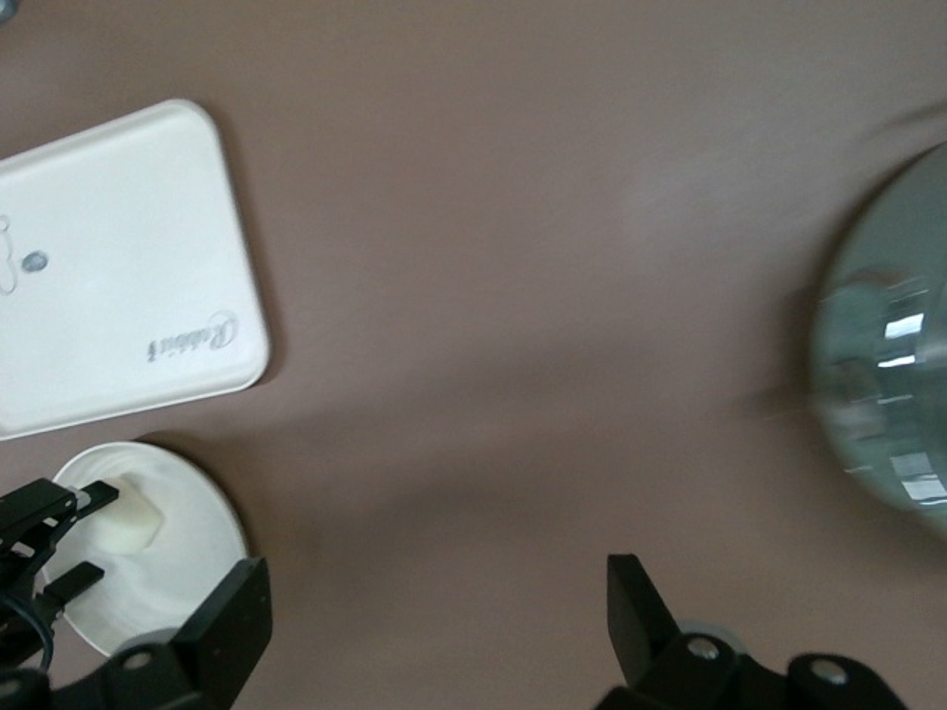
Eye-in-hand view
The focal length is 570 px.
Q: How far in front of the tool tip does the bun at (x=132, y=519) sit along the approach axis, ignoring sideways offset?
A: 11.3 in
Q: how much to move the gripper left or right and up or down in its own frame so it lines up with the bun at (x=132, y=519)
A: left: 10.4 in and down: 4.1 in
